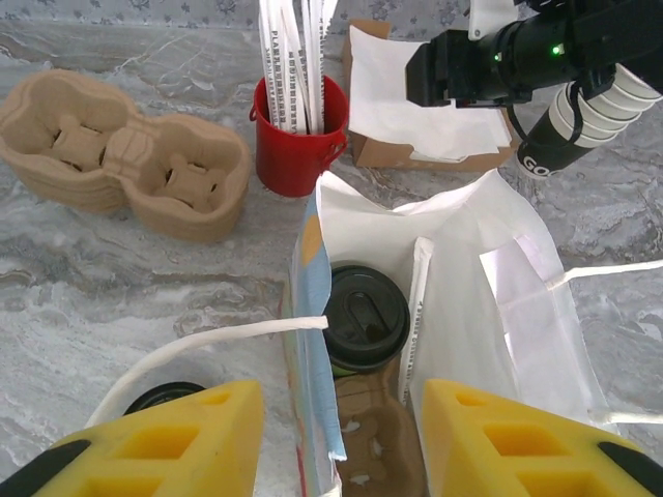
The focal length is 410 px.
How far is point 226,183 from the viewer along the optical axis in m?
0.386

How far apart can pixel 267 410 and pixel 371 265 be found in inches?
7.23

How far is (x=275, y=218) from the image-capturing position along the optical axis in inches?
19.11

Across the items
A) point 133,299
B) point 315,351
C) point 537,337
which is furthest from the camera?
point 133,299

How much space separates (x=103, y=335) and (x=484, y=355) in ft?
1.169

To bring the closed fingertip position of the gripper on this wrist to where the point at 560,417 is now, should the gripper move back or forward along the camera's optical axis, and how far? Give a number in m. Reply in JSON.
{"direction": "back", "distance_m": 0.022}

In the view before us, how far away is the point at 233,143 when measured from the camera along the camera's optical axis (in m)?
0.399

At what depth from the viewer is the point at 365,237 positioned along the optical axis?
309 mm

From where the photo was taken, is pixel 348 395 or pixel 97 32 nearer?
pixel 348 395

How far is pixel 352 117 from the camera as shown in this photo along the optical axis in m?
0.482

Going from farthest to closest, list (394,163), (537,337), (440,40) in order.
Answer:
(394,163) > (440,40) > (537,337)

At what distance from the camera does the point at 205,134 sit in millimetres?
396

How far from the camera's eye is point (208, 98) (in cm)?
53.6

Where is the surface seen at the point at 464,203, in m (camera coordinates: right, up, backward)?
(0.078, 0.028, -0.248)

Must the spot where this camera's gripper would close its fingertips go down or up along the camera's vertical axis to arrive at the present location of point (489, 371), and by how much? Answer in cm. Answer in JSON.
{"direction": "down", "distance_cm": 4.4}

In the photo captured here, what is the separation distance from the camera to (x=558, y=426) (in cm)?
6.7

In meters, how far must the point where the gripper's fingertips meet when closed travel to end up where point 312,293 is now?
0.098

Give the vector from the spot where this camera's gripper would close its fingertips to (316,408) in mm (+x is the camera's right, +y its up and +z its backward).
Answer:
(-10, -32, -79)

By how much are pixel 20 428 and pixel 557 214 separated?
66.3 centimetres

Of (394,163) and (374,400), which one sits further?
(394,163)

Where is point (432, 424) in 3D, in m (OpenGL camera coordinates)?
(0.020, -0.036, -0.084)

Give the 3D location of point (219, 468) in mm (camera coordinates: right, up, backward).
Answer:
(-19, -35, -64)

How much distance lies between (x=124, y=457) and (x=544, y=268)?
209mm

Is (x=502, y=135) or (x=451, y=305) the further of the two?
(x=502, y=135)

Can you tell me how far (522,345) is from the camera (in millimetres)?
229

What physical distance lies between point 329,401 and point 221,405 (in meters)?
0.099

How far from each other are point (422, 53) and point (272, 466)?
1.398 feet
